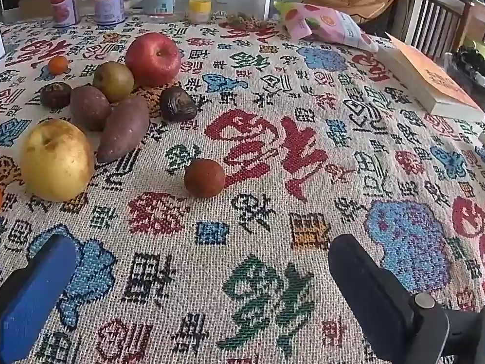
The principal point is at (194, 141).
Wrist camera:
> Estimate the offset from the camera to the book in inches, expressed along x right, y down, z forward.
13.8, -3.8, 13.3
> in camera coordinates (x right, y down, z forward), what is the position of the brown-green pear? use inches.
-3.7, -3.0, 12.3
